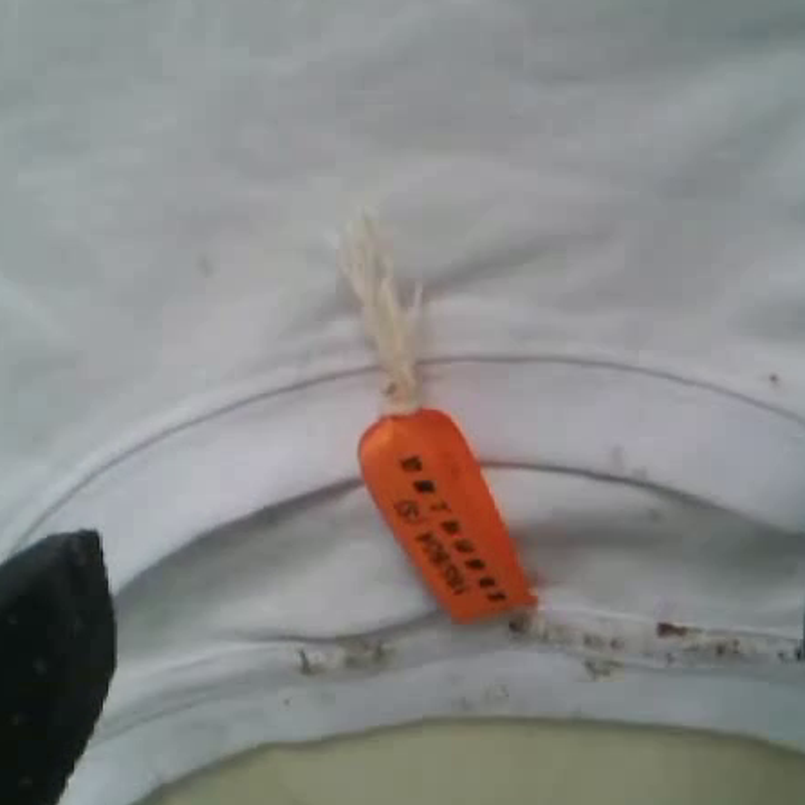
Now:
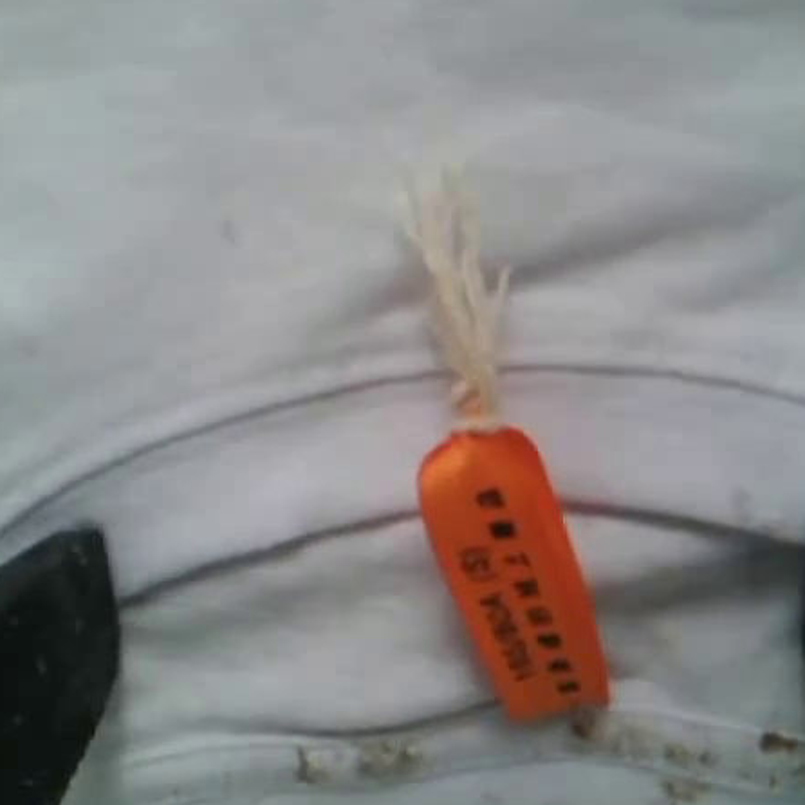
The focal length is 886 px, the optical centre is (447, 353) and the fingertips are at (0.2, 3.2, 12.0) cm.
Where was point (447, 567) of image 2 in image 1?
[387, 515]
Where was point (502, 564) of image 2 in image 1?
[429, 511]
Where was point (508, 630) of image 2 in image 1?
[442, 558]
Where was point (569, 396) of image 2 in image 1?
[481, 379]
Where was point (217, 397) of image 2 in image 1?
[210, 393]
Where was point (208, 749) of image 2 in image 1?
[230, 655]
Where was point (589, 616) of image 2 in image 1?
[508, 544]
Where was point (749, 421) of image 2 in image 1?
[620, 392]
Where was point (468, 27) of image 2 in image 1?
[376, 101]
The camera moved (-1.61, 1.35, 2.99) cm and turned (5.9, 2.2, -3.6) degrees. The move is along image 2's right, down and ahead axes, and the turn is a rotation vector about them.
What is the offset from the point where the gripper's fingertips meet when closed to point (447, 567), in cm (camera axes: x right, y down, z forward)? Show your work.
Match in image 1: (387, 515)
Lens distortion: small
Without the rotation = (387, 515) rotated by (-5.9, -2.2, 3.6) degrees = (338, 607)
Shift in x = 338 - 447 = -109 px
Pixels from centre = 338 - 447 = -109 px
Depth = (focal length * move right - pixels from centre * move ahead) / shift = (886 * (-1.61) - (-109) * 2.99) / (-109) = (-1426.46 - (-325.91)) / (-109) = -1100.55 / (-109) = 10.1 cm
Right of the camera = (x - centre x) * depth / focal length = (447 - 447) * 10.1 / 886 = 0.0 cm
Down from the camera = (y - centre y) * depth / focal length = (567 - 353) * 10.1 / 886 = 2.4 cm
Offset = (right, down, depth) - fingertips = (0.0, 2.4, 10.1) - (0.2, 3.2, 12.0) = (-0.2, -0.8, -1.9) cm
Between the fingers? maybe
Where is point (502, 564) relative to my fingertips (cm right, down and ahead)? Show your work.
Match in image 1: (429, 511)
Lens distortion: small
Without the rotation = (429, 511) rotated by (-5.9, -2.2, 3.6) degrees = (381, 605)
Shift in x = 381 - 502 = -121 px
Pixels from centre = 381 - 447 = -66 px
Depth = (focal length * move right - pixels from centre * move ahead) / shift = (886 * (-1.61) - (-66) * 2.99) / (-121) = (-1426.46 - (-197.34)) / (-121) = -1229.12 / (-121) = 10.2 cm
Right of the camera = (x - centre x) * depth / focal length = (502 - 447) * 10.2 / 886 = 0.6 cm
Down from the camera = (y - centre y) * depth / focal length = (564 - 353) * 10.2 / 886 = 2.4 cm
Offset = (right, down, depth) - fingertips = (0.6, 2.4, 10.2) - (0.2, 3.2, 12.0) = (0.4, -0.8, -1.8) cm
Between the fingers? maybe
